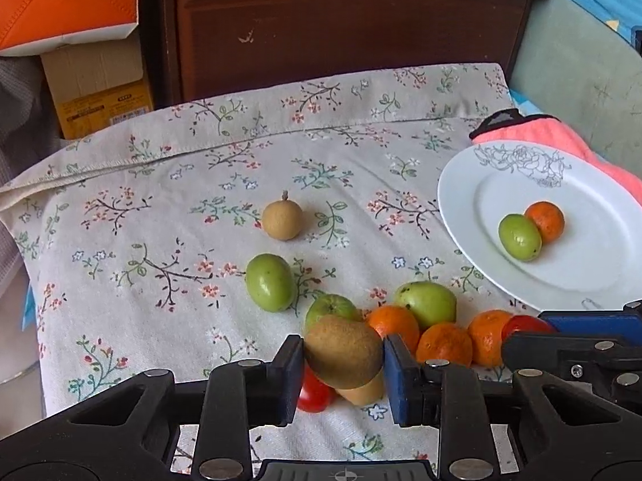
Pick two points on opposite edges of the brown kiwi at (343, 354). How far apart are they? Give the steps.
Physical span ~ 2.5 cm
Endpoints: (343, 317), (343, 389)
Span in pixels = 389 - 317 = 72 px
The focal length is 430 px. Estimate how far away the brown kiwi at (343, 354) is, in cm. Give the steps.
Depth = focal length * physical span / span in pixels = 430 * 2.5 / 72 = 14.9 cm
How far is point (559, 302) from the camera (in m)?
0.25
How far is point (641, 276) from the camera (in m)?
0.27
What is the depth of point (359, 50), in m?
0.42
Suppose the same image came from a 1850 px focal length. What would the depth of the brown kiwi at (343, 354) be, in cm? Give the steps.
Depth = focal length * physical span / span in pixels = 1850 * 2.5 / 72 = 64.2 cm
